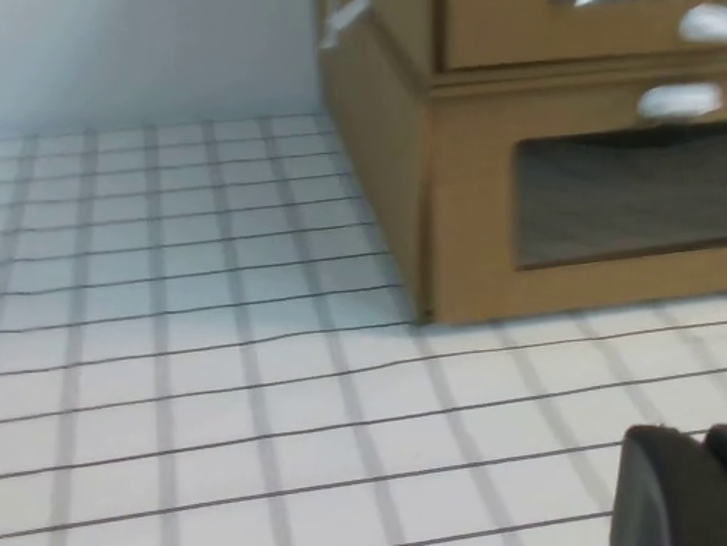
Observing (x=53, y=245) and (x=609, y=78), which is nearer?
(x=609, y=78)

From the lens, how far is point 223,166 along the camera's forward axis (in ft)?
2.120

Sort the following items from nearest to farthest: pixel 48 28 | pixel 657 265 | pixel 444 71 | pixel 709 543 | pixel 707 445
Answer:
pixel 709 543, pixel 707 445, pixel 444 71, pixel 657 265, pixel 48 28

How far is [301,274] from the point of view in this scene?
52.5cm

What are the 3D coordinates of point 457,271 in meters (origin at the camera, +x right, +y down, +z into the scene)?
(0.049, -0.001, 0.457)

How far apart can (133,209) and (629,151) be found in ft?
1.066

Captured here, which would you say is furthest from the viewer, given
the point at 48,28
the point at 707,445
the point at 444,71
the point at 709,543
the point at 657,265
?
the point at 48,28

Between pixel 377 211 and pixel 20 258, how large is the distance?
0.737 ft

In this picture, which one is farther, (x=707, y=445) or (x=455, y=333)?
(x=455, y=333)

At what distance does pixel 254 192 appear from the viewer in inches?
24.15

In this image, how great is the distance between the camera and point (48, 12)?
25.95 inches

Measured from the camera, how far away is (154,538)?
362mm

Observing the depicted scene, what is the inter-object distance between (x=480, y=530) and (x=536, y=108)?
0.197 m

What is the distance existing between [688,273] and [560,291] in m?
0.075

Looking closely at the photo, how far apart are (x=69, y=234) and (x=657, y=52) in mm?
368

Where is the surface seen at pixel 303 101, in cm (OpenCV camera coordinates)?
(-5.1, -14.3, 73.5)

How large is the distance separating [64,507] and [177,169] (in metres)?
0.322

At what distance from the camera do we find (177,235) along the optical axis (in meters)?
0.565

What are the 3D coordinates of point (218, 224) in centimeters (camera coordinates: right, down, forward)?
(-9.6, -3.2, 57.7)

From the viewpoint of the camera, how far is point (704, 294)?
50.5 centimetres

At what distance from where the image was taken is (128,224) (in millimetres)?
578

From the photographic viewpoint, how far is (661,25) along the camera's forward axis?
41.0 cm

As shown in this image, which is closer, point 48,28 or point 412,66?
point 412,66
